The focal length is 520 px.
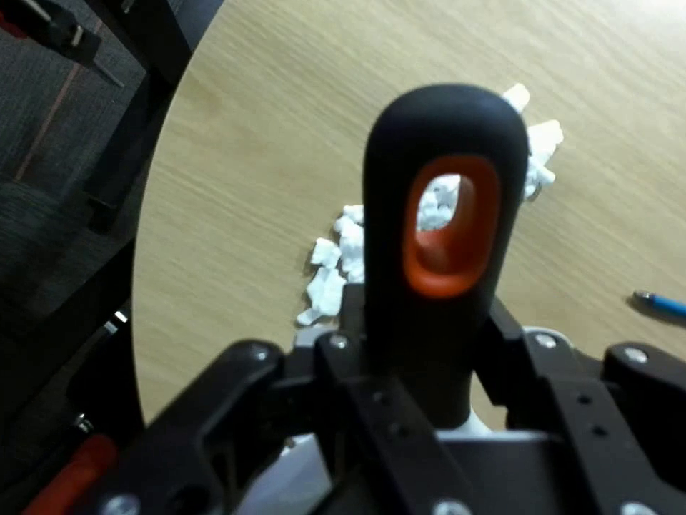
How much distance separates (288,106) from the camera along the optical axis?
41.2cm

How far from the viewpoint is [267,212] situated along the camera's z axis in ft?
1.37

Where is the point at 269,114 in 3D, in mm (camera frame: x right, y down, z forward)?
(-58, -113, 411)

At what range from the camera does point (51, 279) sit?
1117 millimetres

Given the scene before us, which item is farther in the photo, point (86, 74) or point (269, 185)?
point (86, 74)

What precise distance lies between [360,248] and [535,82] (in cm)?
19.9

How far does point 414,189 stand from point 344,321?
0.04 meters

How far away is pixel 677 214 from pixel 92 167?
106.2cm

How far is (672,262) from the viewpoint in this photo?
18.82 inches

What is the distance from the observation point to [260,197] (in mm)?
416

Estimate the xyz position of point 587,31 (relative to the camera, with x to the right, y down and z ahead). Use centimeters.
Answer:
(20.0, -18.5, 44.2)

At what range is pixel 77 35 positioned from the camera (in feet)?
1.07

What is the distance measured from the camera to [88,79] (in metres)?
1.10

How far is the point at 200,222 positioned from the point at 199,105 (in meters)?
0.09

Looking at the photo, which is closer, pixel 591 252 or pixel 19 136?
pixel 591 252

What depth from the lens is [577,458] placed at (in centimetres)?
8.2

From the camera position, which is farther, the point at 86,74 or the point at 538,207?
the point at 86,74
